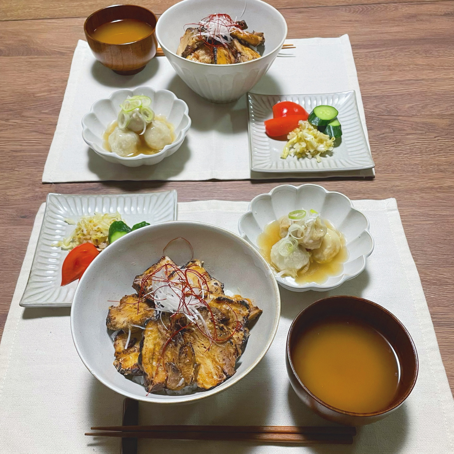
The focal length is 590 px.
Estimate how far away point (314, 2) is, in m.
0.912
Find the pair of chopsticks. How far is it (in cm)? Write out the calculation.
Pixel: (235, 432)
Edges: (88, 432), (355, 434)
Apparent span = √((355 - 88)² + (434 - 432)²) = 267 px
Actual span ≈ 22.5 cm
Depth = focal length · actual span / apparent span = 590 · 22.5 / 267 = 49.7 cm
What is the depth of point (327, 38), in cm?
84.4
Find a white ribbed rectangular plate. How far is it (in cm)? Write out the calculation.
Pixel: (58, 230)
Edges: (19, 303), (173, 190)
Apparent span = √((173 - 19)² + (303 - 190)²) = 191 px
Actual span ≈ 20.1 cm
Depth = focal length · actual span / apparent span = 590 · 20.1 / 191 = 62.1 cm
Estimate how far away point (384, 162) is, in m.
0.694
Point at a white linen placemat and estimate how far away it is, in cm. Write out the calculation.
Pixel: (208, 118)
Edges: (52, 143), (358, 84)
Apparent span = √((358 - 52)² + (143 - 84)²) = 312 px
Actual span ≈ 39.5 cm
Depth = focal length · actual span / apparent span = 590 · 39.5 / 312 = 74.7 cm
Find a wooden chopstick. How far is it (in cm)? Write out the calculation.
Pixel: (237, 436)
Edges: (86, 433), (351, 438)
Apparent span = √((351 - 86)² + (438 - 433)²) = 265 px
Actual span ≈ 22.2 cm
Depth = focal length · actual span / apparent span = 590 · 22.2 / 265 = 49.4 cm
